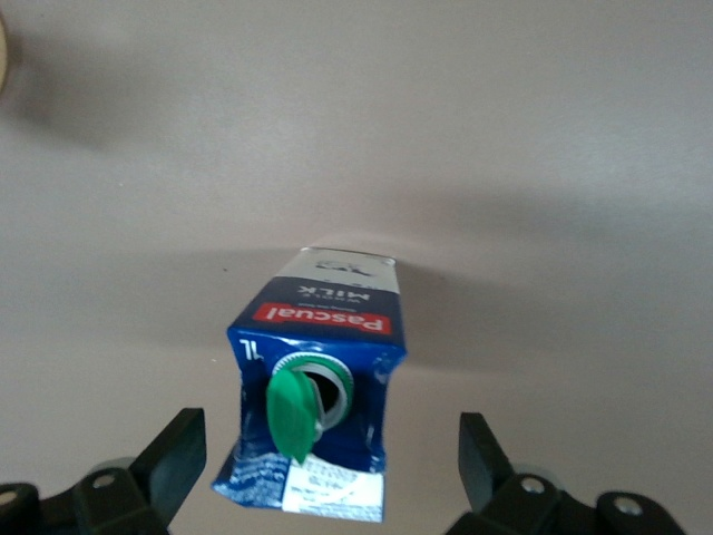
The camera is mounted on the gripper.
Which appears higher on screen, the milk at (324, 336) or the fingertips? the milk at (324, 336)
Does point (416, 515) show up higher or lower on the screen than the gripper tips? lower
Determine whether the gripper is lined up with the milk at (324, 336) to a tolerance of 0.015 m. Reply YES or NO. NO
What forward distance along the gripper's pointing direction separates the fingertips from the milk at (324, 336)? ~6 mm
